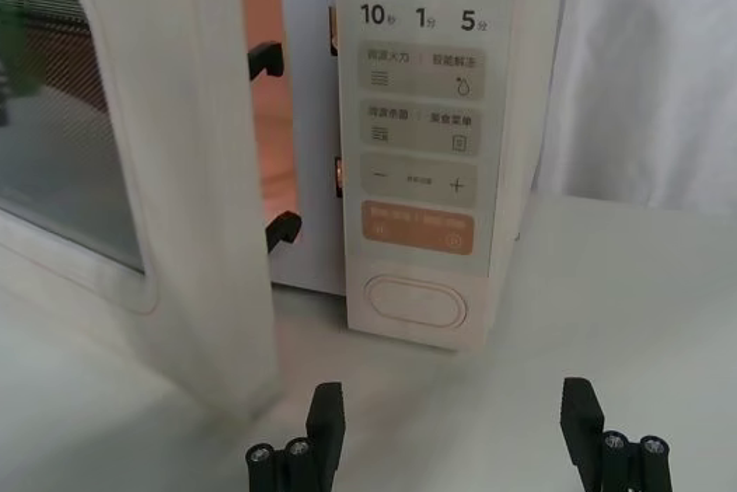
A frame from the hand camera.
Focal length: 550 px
From where the picture was taken, the keypad strip at 419,129 is about 257 millimeters away.
The distance between the lens and the orange key at 415,227 is 281 millimeters.
In real life, the orange key at 415,227 is about 58 millimeters long.
